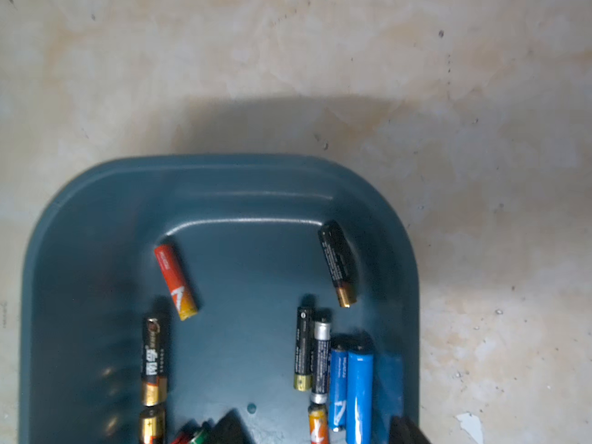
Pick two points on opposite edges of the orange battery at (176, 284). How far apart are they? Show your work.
Actual size ≈ 4.1 cm
Edges: (162, 245), (189, 316)
Size in pixels = √((189 − 162)² + (316 − 245)²) = 76 px
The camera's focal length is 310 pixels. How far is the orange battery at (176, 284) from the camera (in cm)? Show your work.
Depth = focal length × actual size ÷ size in pixels = 310 × 4.1 ÷ 76 = 16.7 cm
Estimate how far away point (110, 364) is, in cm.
16.5
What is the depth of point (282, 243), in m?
0.18
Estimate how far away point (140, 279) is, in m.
0.18
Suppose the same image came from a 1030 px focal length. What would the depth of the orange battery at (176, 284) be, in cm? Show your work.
Depth = focal length × actual size ÷ size in pixels = 1030 × 4.1 ÷ 76 = 55.6 cm
